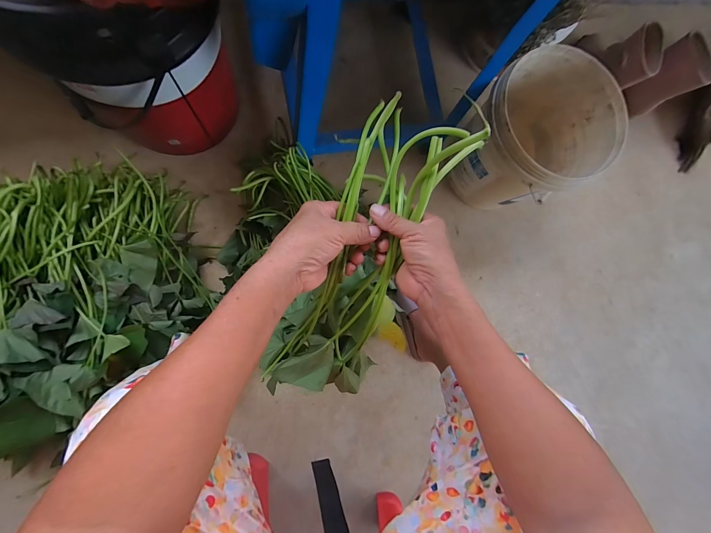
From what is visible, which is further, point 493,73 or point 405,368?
point 405,368

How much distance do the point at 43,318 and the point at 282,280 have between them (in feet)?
1.584

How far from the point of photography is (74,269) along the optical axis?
52.8 centimetres

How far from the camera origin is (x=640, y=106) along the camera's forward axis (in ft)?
2.724

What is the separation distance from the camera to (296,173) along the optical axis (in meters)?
0.615

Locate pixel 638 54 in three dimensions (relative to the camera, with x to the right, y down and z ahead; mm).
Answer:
(628, -470, 679)

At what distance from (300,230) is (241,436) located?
59.9 cm

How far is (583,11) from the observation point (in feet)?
2.256

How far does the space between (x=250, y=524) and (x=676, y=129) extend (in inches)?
52.92

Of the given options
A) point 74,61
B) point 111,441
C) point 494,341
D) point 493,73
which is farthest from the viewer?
point 493,73

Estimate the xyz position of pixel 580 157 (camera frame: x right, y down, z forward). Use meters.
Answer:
(0.487, -0.237, 0.662)

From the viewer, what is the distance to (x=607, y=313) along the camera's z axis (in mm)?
825

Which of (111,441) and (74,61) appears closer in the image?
(111,441)

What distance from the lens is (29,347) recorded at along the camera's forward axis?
472 mm

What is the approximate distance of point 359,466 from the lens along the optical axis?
70.0 cm

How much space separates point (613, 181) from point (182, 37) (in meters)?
1.062

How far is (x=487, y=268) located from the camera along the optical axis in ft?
2.572

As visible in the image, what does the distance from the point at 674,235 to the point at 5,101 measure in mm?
1697

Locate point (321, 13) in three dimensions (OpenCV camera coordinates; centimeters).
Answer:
(-3.9, -29.3, 35.3)

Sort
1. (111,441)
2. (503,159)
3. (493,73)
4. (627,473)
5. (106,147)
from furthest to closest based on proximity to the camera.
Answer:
1. (627,473)
2. (106,147)
3. (503,159)
4. (493,73)
5. (111,441)

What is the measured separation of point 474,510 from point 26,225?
778 millimetres

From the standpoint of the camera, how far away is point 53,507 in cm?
17.5

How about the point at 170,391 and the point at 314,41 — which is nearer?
the point at 170,391
